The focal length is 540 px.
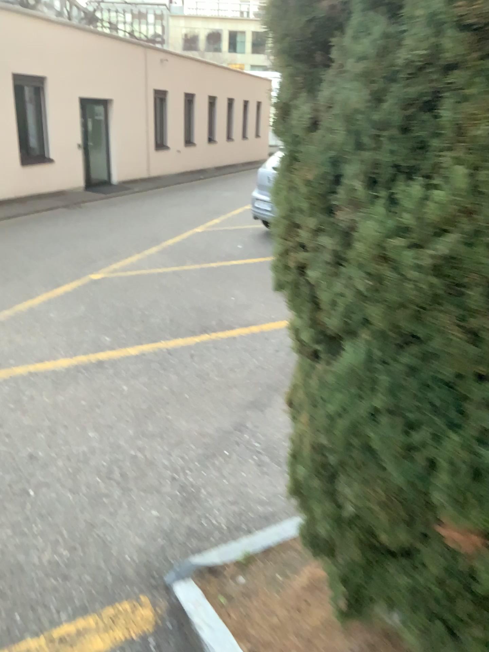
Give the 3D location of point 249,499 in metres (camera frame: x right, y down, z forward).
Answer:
(0.03, 0.79, 2.39)

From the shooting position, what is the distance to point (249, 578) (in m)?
1.83

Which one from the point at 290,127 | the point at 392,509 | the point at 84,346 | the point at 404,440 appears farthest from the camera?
the point at 84,346

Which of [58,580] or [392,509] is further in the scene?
[58,580]

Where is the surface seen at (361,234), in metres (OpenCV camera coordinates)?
(0.20, -0.14, 0.92)

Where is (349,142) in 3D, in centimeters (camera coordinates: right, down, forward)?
(19, -32, 99)

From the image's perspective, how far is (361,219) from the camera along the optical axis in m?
0.93

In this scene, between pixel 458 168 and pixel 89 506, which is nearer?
pixel 458 168

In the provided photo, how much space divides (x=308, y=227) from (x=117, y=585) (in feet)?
4.86

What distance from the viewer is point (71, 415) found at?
310 centimetres

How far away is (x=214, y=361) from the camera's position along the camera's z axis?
3.84m

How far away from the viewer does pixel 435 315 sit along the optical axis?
90 centimetres

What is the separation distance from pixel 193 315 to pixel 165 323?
292mm

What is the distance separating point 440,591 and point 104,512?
149 centimetres

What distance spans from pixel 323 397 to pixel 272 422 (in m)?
1.85

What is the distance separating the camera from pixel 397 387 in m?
1.06

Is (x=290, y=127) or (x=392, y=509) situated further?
(x=290, y=127)

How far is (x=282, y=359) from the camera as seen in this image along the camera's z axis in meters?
3.94

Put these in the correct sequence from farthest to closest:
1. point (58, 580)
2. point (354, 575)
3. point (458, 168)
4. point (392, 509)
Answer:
point (58, 580), point (354, 575), point (392, 509), point (458, 168)

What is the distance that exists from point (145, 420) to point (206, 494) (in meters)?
0.77

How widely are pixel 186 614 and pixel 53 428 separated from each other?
155 centimetres

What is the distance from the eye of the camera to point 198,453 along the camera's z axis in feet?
8.94

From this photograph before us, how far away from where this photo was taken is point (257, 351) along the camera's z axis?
4.05 metres
